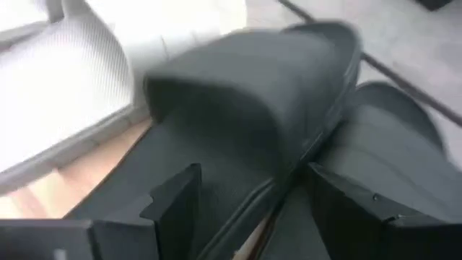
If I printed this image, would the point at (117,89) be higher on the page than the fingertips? Yes.
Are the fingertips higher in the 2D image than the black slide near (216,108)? No.
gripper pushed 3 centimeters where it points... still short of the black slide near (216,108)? No.
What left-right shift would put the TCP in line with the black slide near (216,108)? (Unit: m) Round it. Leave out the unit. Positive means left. 0.02
